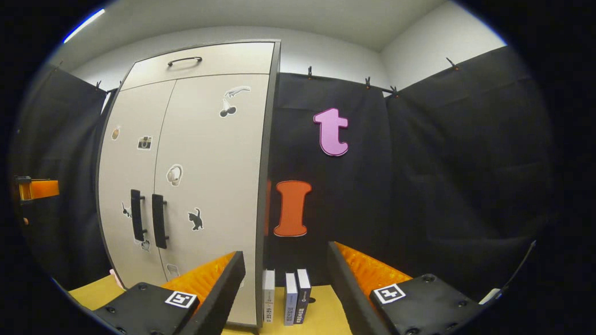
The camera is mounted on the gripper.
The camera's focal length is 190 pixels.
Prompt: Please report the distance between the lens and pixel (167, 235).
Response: 33.7 cm

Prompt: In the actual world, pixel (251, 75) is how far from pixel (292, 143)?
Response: 45.1 cm

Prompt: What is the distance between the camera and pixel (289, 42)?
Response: 93.0 cm

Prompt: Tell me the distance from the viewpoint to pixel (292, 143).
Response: 81.7 cm

